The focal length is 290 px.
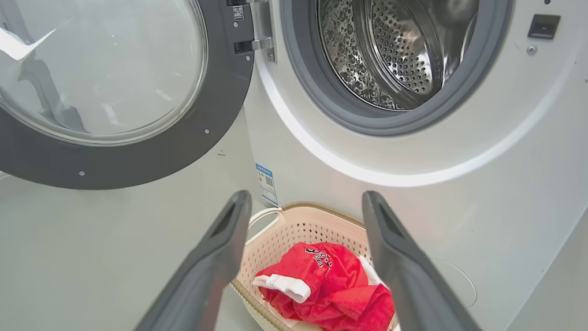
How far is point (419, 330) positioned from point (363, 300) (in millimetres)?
422

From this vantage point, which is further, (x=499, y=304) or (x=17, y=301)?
(x=17, y=301)

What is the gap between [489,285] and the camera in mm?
415

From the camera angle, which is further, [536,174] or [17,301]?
[17,301]

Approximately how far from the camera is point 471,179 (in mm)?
373

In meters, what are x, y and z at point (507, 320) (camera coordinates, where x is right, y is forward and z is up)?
(0.342, 0.421, -0.247)

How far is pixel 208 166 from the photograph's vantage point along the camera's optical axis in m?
1.100

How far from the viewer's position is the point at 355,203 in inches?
20.35

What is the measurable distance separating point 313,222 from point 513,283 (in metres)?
0.339

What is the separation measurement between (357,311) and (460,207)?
8.63 inches

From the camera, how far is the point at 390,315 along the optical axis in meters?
0.440

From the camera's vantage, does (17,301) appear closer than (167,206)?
Yes

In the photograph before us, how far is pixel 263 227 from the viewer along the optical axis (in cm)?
55.6

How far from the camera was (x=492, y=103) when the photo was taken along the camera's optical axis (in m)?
0.341

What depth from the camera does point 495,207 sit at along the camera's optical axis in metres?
0.365

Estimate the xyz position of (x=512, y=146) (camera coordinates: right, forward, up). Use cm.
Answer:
(25.1, 32.6, 2.2)

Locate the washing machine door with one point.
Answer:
[216, 128]

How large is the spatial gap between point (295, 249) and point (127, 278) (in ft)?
1.471
